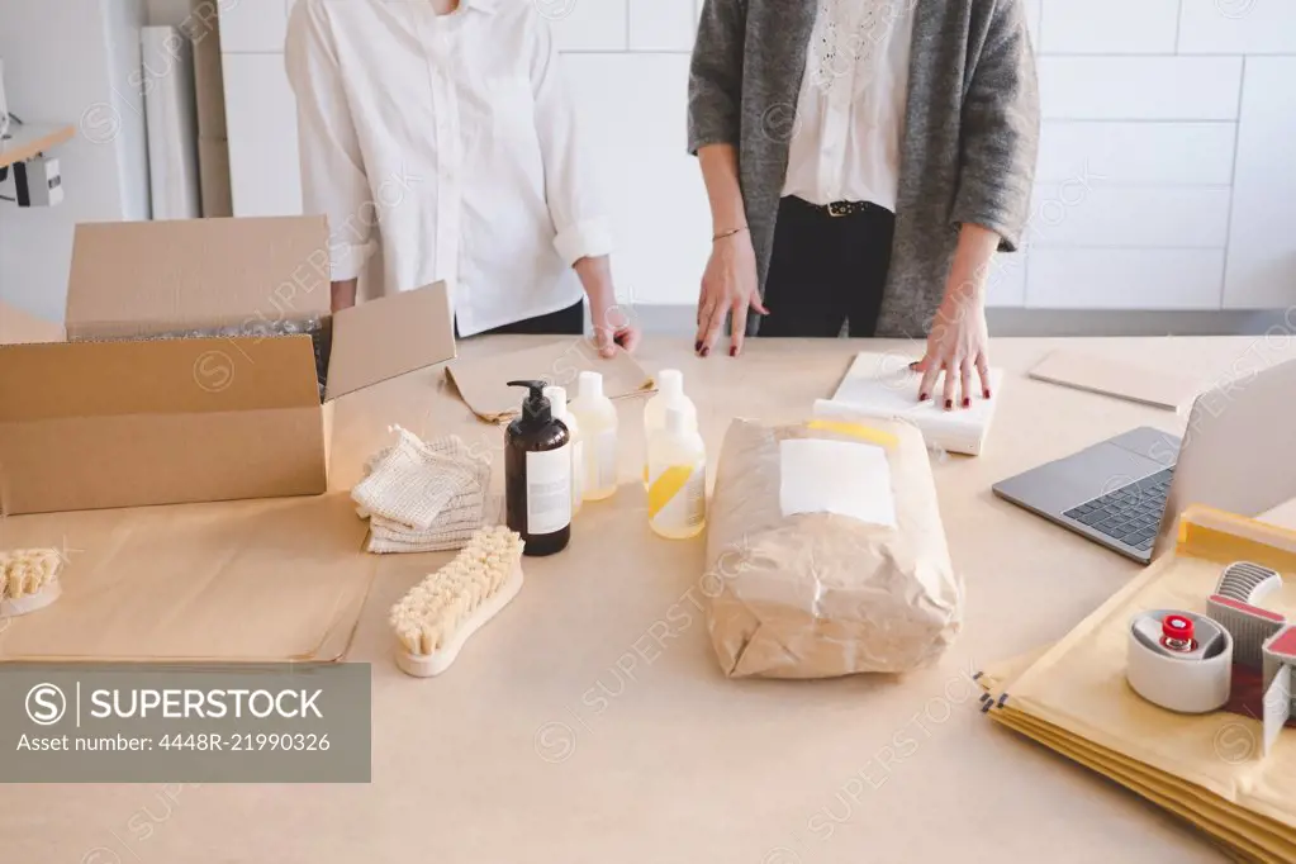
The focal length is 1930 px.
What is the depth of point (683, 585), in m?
1.877
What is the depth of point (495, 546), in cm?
185.1
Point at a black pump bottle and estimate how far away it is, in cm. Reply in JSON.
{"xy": [539, 474], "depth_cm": 188.2}
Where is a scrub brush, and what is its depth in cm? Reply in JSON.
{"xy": [456, 601], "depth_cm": 177.2}
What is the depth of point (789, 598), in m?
1.703
